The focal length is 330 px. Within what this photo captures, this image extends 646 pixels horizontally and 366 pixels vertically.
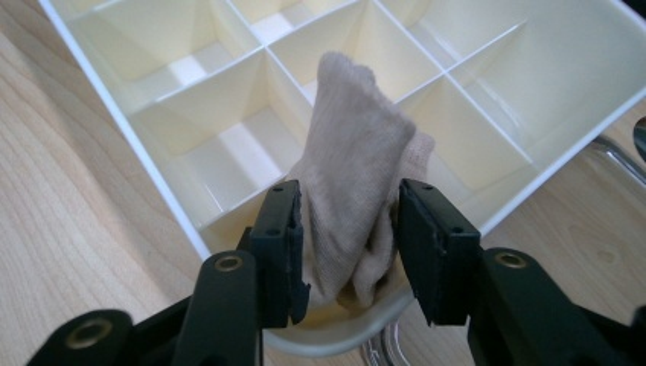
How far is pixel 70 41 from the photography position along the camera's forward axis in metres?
0.111

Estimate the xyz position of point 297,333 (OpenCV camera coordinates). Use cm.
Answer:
(-0.6, 3.5, 7.7)

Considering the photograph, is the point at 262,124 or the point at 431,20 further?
the point at 431,20

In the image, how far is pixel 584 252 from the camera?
0.609ft

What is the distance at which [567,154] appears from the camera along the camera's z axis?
114 millimetres

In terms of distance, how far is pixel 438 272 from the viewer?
0.070 m

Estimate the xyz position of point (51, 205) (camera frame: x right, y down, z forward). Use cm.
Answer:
(-13.8, 1.1, 16.7)

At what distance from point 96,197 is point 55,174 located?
0.085ft

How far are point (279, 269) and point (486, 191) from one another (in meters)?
0.145

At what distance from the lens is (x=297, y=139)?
188mm

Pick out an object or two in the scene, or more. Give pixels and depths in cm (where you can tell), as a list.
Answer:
- folded beige sock [358, 166]
- tray [157, 179]: 9.9 cm

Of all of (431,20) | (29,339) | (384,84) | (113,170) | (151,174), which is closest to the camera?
(151,174)

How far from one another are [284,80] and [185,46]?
0.265 ft

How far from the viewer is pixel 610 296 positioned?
17.8cm

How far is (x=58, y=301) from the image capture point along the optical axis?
15.3 centimetres

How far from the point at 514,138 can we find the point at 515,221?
5.4 centimetres

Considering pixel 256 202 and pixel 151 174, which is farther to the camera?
pixel 256 202

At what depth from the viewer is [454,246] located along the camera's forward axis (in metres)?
0.067
